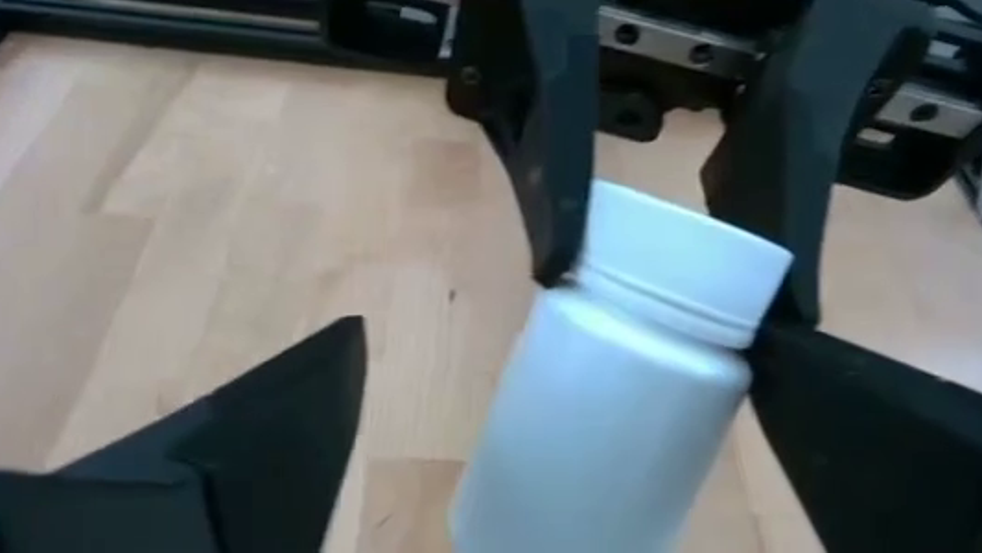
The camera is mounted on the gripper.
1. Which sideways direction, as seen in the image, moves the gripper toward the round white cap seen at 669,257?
right
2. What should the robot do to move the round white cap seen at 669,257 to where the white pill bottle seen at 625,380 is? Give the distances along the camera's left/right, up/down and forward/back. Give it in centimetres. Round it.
left by 1 cm, down by 2 cm, forward by 0 cm
